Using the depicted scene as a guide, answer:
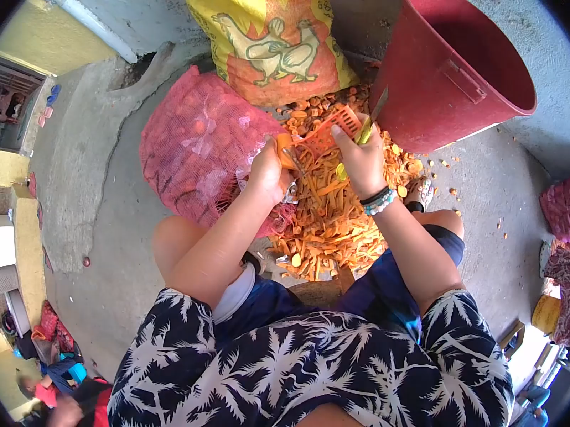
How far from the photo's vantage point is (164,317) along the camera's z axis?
0.20 m

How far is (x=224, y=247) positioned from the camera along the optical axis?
0.29 metres

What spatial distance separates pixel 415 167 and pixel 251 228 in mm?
718

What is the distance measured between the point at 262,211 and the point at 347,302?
24.8cm

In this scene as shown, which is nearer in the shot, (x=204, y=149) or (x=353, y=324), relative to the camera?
(x=353, y=324)

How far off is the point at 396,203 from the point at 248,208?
8.00 inches

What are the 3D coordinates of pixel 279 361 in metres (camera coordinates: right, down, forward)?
(-0.005, 0.146, 0.181)

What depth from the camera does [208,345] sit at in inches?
7.53

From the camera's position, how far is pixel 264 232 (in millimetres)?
740

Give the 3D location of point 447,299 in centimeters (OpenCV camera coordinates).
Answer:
(21.7, 11.3, 21.5)

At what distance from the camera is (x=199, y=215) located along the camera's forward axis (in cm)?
69.6

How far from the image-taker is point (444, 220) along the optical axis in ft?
1.02

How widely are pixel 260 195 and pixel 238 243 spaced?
0.07 metres

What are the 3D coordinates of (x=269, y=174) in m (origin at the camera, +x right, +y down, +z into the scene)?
(-0.022, -0.054, 0.302)

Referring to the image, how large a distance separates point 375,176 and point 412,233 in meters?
0.09

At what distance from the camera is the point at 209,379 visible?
134mm

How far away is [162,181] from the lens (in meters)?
0.65

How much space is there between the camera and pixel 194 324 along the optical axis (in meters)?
0.21

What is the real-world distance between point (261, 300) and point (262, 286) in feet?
0.10
